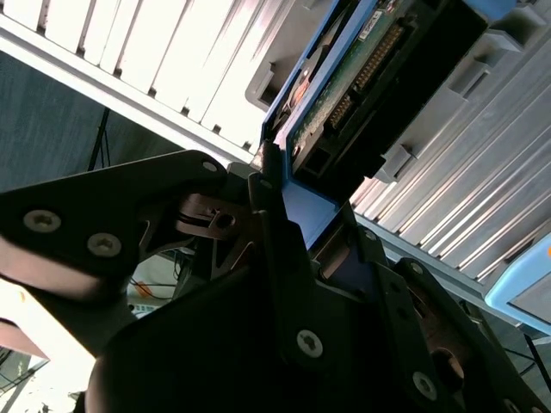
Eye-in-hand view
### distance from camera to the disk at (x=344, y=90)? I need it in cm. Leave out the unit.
11.6

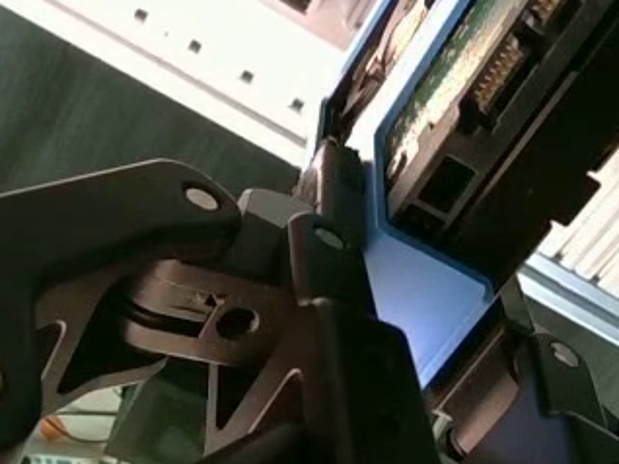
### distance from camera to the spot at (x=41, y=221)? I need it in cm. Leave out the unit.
9.2

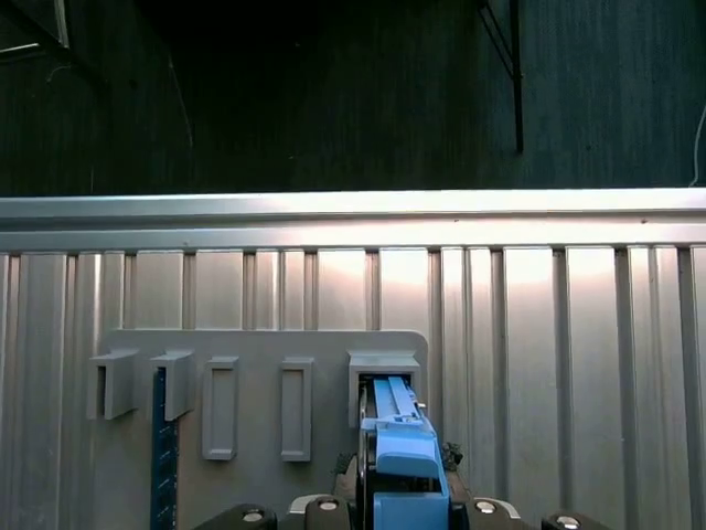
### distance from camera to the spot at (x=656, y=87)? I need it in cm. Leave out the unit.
108.4

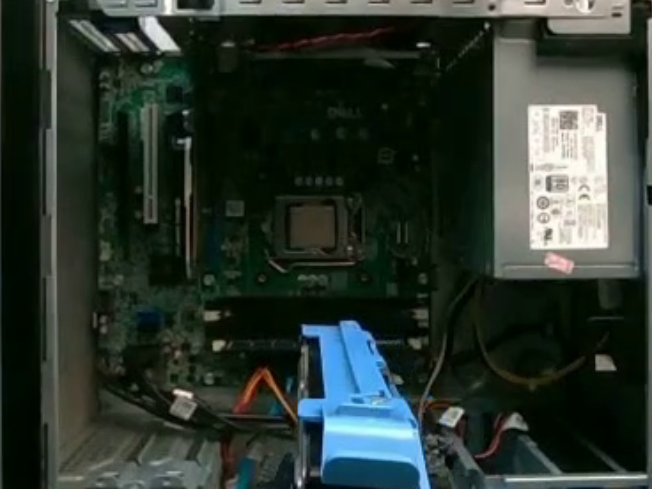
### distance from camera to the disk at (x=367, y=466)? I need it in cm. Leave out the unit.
12.9

